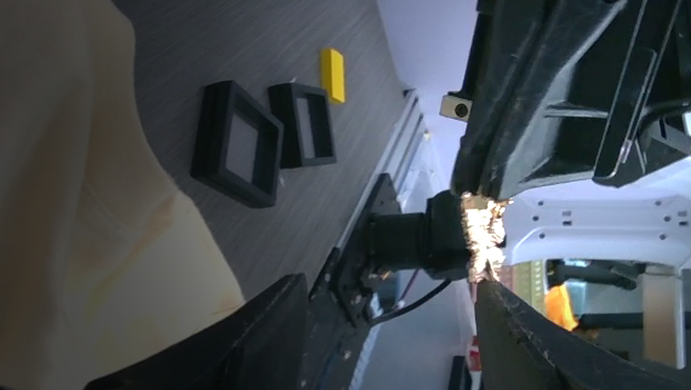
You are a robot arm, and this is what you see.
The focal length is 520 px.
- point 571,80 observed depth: 0.18 meters
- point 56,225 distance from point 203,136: 0.19 meters
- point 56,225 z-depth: 0.18 meters
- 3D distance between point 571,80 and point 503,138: 0.06 meters
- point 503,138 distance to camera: 0.14 meters
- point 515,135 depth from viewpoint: 0.14 meters
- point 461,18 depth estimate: 0.70 meters
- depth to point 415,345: 0.70 meters
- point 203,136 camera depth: 0.36 meters
